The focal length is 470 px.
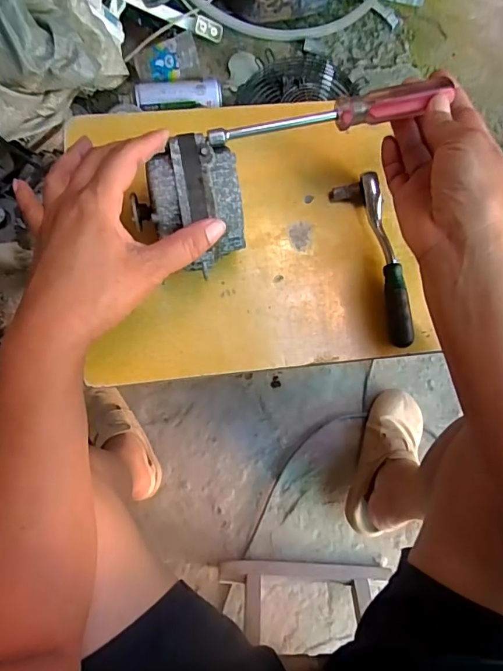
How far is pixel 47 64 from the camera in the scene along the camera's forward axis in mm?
618

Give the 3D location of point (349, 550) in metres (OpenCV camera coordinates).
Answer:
(0.168, 0.370, 0.800)

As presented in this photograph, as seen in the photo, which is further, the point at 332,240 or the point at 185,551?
the point at 185,551

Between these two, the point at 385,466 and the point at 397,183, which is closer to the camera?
the point at 397,183

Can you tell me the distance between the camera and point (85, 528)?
0.983ft

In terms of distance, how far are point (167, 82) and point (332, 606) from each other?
964 mm

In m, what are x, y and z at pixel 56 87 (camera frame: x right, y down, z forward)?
(-0.272, -0.346, 0.648)

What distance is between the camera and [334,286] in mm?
408

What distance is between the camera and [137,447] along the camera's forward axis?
28.75 inches

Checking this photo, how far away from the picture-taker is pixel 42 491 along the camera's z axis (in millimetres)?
269

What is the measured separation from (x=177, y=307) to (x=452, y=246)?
0.711ft

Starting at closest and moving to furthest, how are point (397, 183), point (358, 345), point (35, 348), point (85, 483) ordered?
point (35, 348) < point (85, 483) < point (397, 183) < point (358, 345)

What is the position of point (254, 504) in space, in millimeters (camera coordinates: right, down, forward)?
(5, 291, 800)

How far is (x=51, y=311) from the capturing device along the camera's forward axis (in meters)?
0.267

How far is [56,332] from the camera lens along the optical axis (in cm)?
26.5

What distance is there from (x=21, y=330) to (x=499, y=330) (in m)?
0.284

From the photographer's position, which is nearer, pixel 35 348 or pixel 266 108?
pixel 35 348

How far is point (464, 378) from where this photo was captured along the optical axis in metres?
0.310

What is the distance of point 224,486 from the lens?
0.801 meters

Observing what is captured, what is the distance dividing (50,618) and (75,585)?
22 millimetres

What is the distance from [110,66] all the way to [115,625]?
2.486 feet

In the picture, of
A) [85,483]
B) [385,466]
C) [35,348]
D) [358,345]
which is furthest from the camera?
[385,466]

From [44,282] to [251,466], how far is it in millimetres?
606
